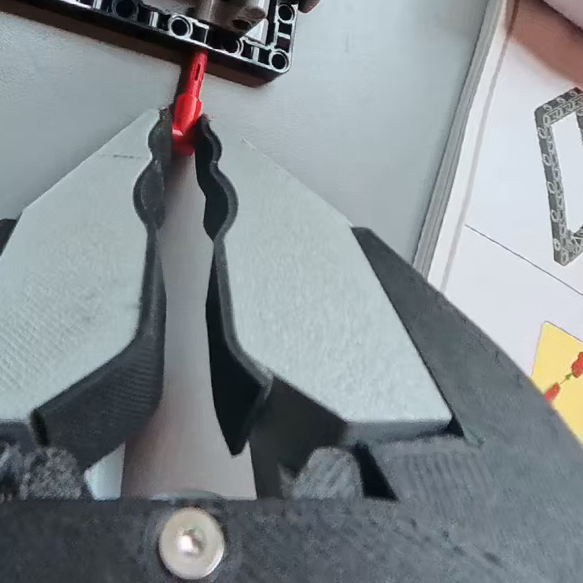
Looking at the spot at pixel (136, 136) and the spot at pixel (421, 448), what sits nearer the lens is the spot at pixel (421, 448).
Along the camera's viewing axis, the spot at pixel (239, 163) is 11cm out.
The camera is separated from the spot at pixel (5, 298) by 8cm.
The distance of the spot at pixel (239, 163) from the spot at pixel (425, 322) is about 5cm.
The distance between the lens and the spot at pixel (360, 310) is 8cm.
The spot at pixel (421, 448) lies at a distance from the spot at pixel (487, 316) of about 14cm.
When the spot at pixel (487, 316) and the spot at pixel (425, 322) are compared by camera distance, the farther is the spot at pixel (487, 316).
